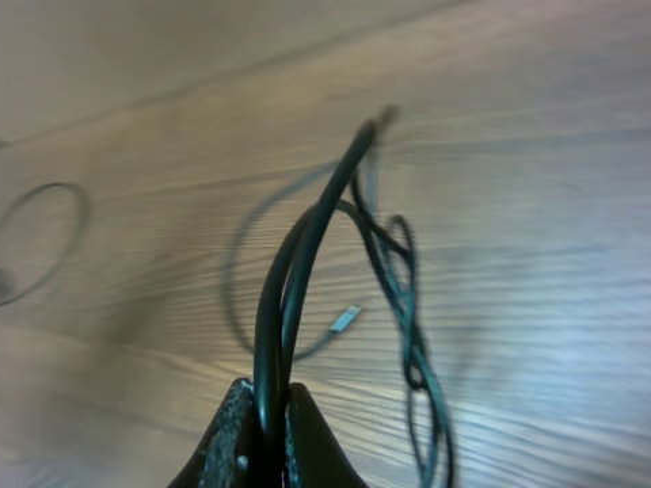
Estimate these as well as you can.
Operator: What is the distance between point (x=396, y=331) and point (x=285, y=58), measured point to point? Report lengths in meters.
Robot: 0.352 m
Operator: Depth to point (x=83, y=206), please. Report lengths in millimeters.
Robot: 636 mm
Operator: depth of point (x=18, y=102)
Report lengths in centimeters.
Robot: 70.8 cm
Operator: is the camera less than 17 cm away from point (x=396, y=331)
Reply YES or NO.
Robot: NO
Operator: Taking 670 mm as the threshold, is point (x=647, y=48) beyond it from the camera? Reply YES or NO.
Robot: NO
